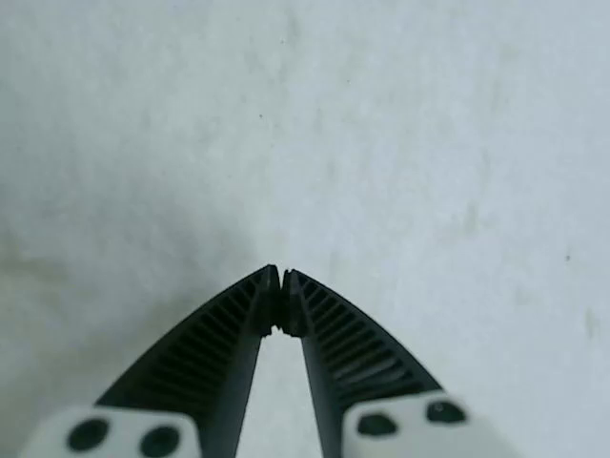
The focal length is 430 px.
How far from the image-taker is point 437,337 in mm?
195

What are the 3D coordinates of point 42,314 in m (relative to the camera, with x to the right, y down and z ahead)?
(-0.084, 0.026, 0.134)

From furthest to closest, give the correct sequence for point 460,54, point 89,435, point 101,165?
1. point 460,54
2. point 101,165
3. point 89,435

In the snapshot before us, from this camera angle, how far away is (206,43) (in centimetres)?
15.1

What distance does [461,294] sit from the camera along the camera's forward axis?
0.655 ft

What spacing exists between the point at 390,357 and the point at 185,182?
92mm

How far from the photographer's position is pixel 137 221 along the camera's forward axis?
0.14m

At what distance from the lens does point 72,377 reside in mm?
137

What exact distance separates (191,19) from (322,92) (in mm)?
53

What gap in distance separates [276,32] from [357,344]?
12.0cm

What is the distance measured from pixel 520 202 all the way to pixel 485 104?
0.05m

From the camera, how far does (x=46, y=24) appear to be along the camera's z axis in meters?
0.13

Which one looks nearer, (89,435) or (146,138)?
(89,435)

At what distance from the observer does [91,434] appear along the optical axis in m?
0.07

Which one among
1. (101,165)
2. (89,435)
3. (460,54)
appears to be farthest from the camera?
(460,54)

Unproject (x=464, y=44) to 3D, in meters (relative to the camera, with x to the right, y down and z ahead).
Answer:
(0.067, -0.083, 0.193)

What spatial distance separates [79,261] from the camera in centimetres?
13.7

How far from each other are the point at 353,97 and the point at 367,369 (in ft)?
0.38

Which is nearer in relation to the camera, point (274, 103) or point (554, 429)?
point (274, 103)

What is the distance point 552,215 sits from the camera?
219mm

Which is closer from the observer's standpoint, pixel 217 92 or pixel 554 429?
pixel 217 92

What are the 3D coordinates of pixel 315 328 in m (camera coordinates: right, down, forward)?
(0.000, 0.024, 0.105)

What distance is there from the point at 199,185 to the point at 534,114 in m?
0.16
